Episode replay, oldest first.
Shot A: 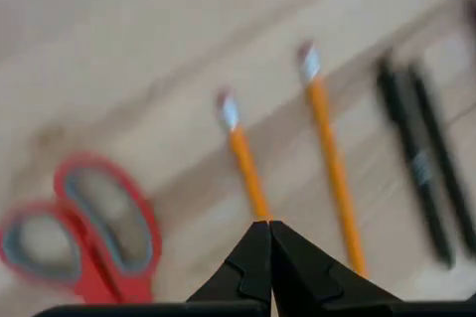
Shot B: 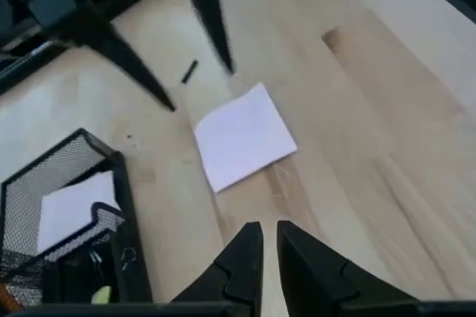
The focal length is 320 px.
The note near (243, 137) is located 16.5 cm from the end effector's fingertips.
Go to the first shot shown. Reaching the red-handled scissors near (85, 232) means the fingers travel 9.0 cm to the left, 3.1 cm down and 5.3 cm forward.
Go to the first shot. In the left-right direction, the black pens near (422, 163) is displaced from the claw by 11.5 cm to the right.
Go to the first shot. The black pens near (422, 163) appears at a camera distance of 21.5 cm.
